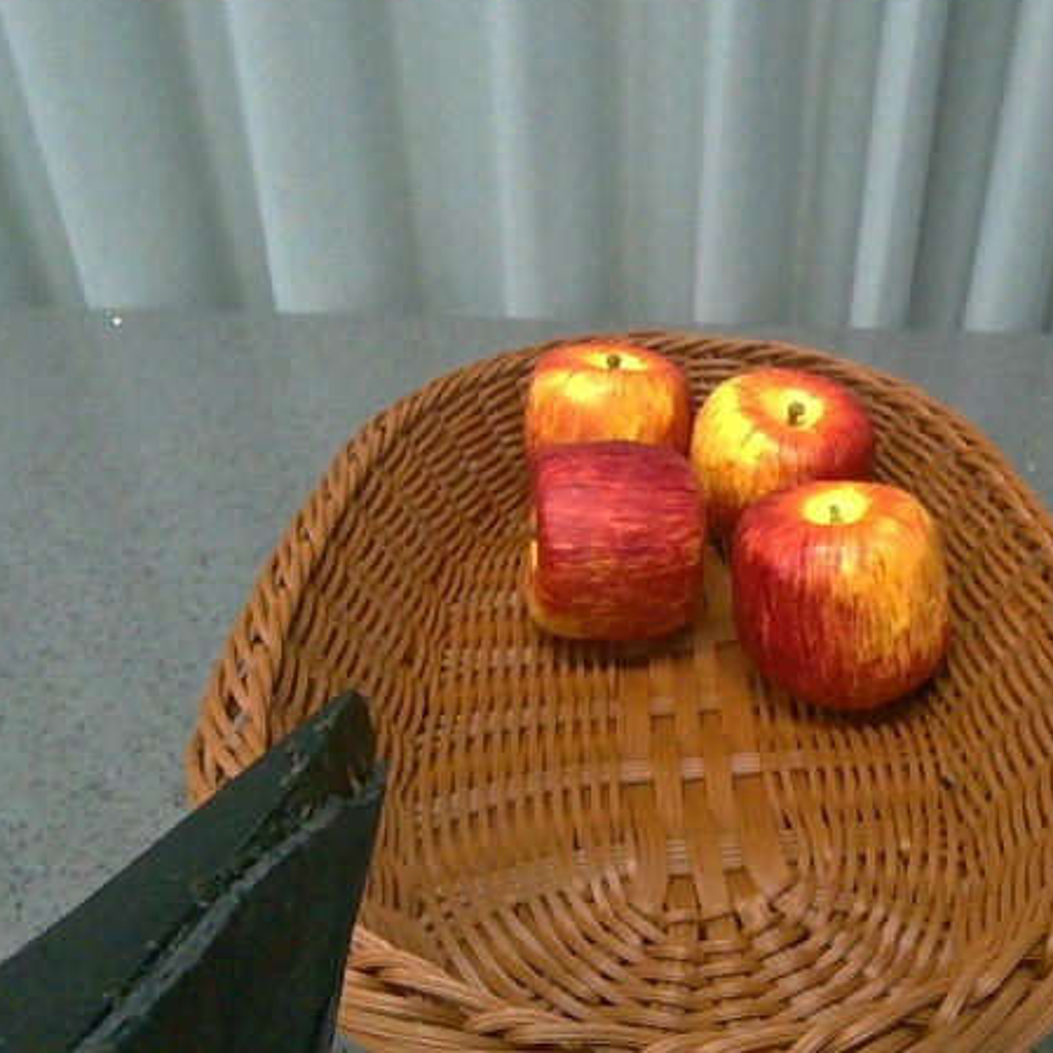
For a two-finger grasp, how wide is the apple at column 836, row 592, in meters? 0.063 meters.
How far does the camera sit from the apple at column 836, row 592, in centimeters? 26.2 centimeters.
